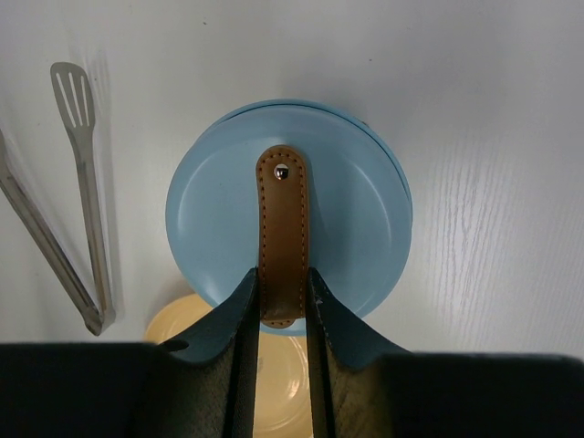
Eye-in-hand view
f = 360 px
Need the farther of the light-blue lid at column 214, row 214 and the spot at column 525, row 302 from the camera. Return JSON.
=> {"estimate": "spot at column 525, row 302"}
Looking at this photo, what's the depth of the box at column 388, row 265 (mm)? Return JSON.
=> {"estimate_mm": 155}
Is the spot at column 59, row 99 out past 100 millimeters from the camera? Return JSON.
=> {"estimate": true}
